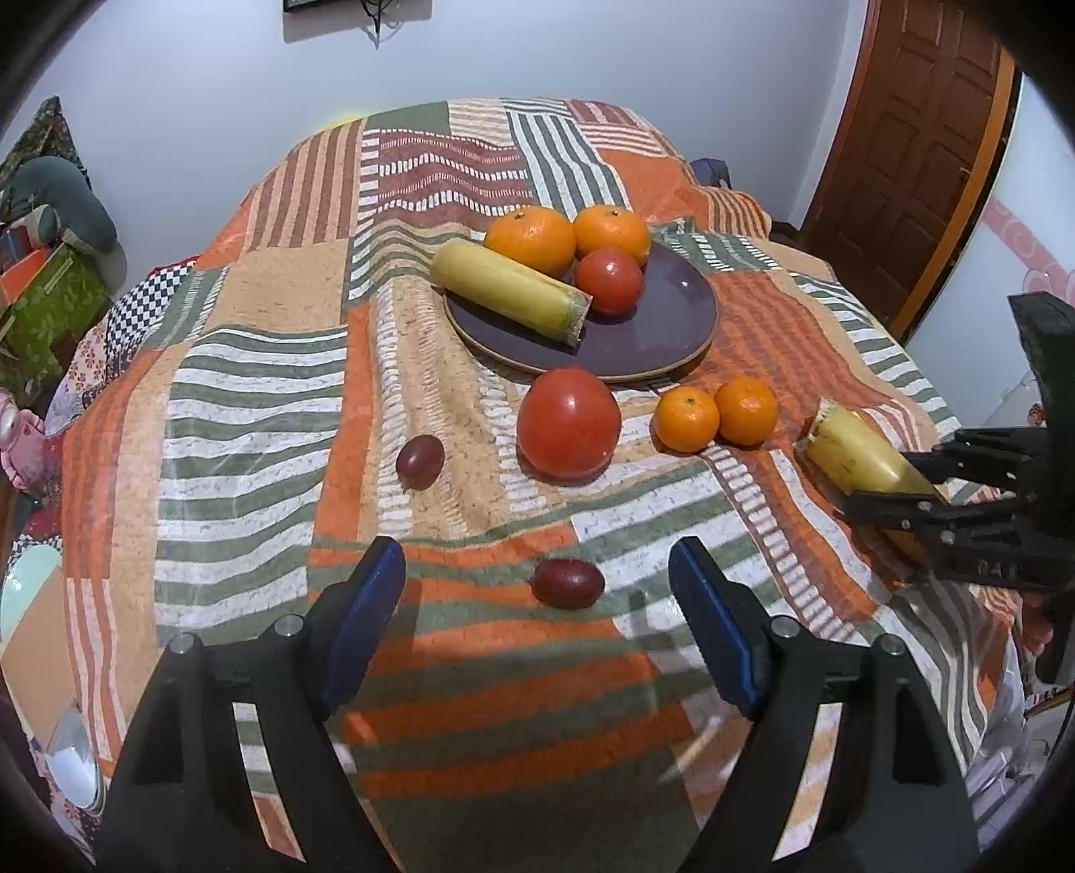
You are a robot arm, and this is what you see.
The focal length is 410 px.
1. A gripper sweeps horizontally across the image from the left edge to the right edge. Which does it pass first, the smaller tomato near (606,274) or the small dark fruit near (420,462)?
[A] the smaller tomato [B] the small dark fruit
[B]
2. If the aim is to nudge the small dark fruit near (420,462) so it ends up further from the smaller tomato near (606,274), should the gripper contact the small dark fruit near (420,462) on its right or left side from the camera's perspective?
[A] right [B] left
[A]
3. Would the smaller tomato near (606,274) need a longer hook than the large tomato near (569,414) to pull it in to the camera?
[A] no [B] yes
[B]
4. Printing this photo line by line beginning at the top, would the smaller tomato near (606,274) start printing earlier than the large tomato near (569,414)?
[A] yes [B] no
[A]
